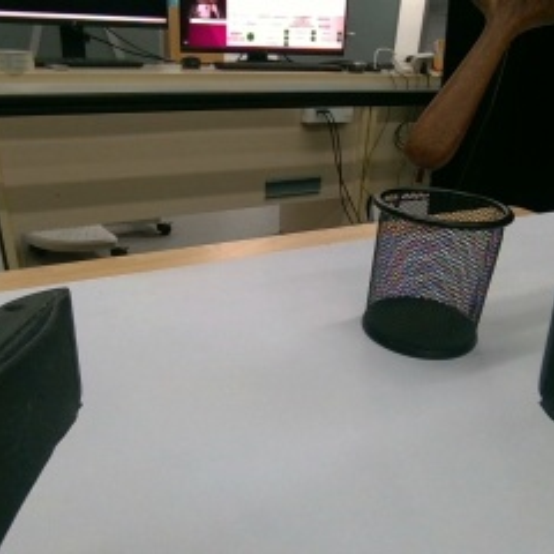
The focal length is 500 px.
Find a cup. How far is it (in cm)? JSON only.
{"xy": [442, 225], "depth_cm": 29.8}
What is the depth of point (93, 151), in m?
1.353
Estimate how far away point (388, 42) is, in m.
3.903
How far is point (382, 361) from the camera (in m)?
0.332
